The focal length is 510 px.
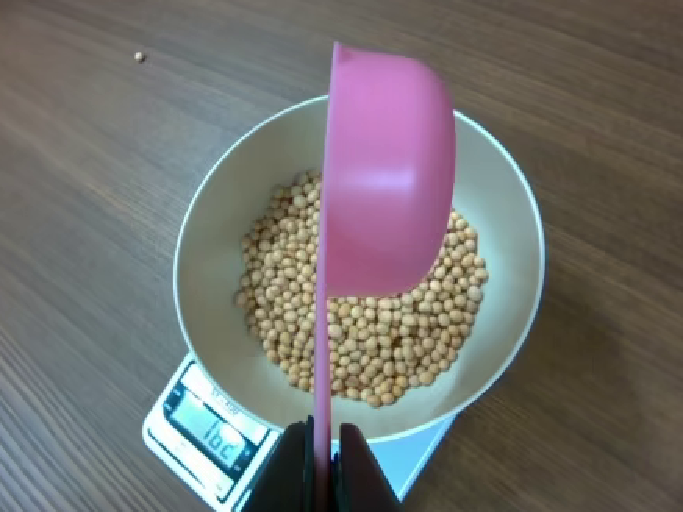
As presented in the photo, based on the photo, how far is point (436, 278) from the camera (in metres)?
0.267

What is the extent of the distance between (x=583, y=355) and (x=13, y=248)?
420mm

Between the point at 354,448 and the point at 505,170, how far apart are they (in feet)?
0.590

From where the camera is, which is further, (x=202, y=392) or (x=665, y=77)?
(x=665, y=77)

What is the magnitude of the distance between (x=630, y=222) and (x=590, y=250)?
0.030 metres

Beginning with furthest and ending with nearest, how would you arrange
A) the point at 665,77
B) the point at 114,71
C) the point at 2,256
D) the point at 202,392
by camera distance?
the point at 114,71 > the point at 2,256 > the point at 665,77 > the point at 202,392

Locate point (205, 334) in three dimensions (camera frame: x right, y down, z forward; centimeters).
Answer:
(-6.5, 3.8, 24.0)

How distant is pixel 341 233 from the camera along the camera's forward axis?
12.4 centimetres

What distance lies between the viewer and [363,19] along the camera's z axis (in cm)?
40.6

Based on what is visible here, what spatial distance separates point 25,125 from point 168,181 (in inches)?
6.66

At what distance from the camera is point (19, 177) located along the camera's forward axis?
0.423 metres

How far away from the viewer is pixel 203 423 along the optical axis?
0.299 metres

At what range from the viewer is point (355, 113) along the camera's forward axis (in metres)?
0.122

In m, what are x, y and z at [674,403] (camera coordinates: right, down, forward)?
(0.176, 0.078, 0.271)

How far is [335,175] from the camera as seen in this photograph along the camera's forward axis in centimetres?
12.0

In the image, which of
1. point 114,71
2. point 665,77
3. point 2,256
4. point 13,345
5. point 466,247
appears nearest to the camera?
point 466,247

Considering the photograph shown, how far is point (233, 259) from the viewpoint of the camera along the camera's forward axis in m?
0.277

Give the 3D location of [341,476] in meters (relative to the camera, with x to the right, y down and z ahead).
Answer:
(0.000, 0.031, 0.071)

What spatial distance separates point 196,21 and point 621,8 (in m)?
0.337

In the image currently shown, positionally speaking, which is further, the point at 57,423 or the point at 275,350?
the point at 57,423

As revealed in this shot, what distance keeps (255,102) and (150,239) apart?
0.441ft

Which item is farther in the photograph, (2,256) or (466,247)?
(2,256)

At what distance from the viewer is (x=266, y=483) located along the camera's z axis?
69 millimetres
